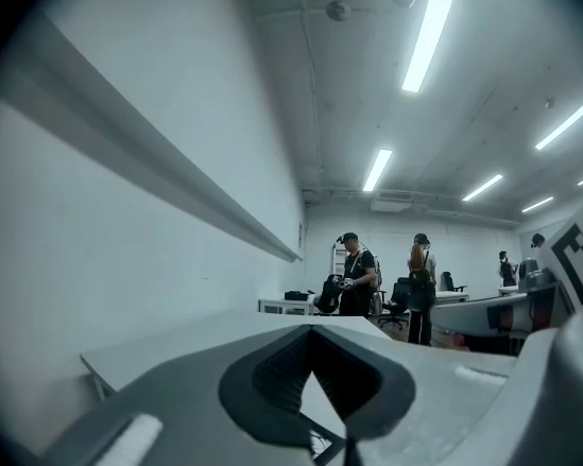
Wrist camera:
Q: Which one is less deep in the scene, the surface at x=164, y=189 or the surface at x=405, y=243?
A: surface at x=164, y=189
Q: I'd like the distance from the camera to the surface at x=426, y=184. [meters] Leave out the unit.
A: 3.13
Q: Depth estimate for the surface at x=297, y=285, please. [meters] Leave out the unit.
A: 3.51
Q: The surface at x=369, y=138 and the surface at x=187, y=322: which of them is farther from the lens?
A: surface at x=369, y=138
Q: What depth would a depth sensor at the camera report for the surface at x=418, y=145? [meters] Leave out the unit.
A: 2.19
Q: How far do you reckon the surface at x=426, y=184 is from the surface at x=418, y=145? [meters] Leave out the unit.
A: 1.46
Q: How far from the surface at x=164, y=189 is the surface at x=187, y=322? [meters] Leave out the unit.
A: 0.65
